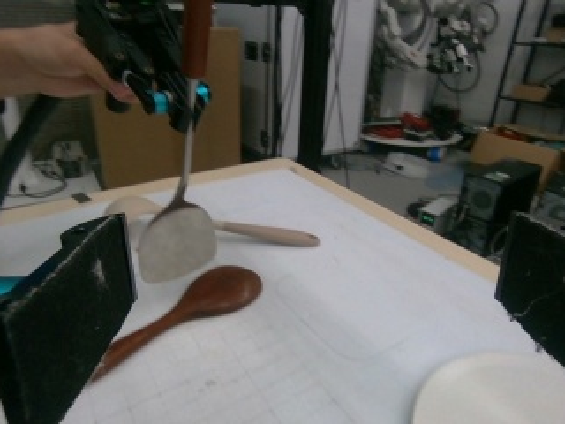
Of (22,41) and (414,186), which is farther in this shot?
(414,186)

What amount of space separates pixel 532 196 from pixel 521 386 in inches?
64.77

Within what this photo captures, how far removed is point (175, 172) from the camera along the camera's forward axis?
2014 mm

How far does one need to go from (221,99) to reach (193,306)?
1731 millimetres

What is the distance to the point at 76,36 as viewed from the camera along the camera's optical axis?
30.2 centimetres

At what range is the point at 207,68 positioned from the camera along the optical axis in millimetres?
1879

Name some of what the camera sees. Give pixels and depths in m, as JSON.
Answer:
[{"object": "spatula", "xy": [177, 239], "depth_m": 0.355}]

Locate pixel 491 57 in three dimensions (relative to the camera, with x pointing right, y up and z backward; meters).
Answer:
(1.597, 1.182, -2.943)

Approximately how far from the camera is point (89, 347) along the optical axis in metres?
0.07

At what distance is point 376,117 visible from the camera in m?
3.00

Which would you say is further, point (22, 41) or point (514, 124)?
point (514, 124)

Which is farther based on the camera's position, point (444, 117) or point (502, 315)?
point (444, 117)

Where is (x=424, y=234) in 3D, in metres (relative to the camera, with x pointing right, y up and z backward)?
(0.205, -0.032, -0.560)

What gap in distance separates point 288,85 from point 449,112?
6.391 feet

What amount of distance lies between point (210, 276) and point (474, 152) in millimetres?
2519

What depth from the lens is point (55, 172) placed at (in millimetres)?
2156

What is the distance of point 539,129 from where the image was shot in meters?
2.71

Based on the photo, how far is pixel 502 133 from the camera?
2.47 m
